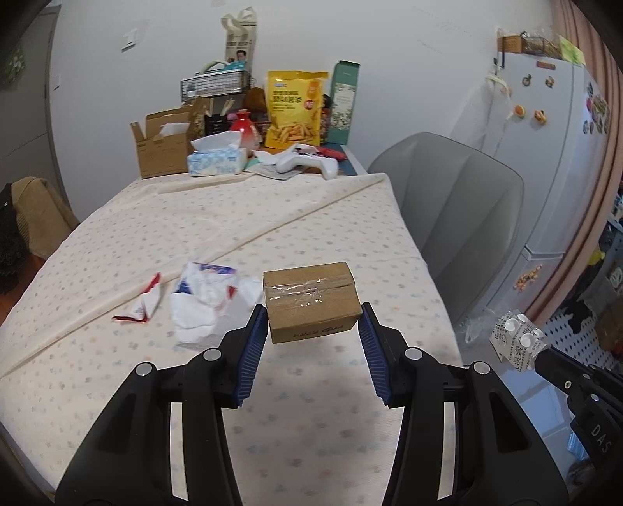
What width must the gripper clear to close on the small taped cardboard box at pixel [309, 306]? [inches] 1.8 inches, roughly.
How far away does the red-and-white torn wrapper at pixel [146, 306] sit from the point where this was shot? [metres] About 0.227 metres.
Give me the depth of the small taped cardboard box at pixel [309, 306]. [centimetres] It's about 11.0 centimetres away.
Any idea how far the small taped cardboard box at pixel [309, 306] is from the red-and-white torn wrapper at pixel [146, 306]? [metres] approx 0.228 metres
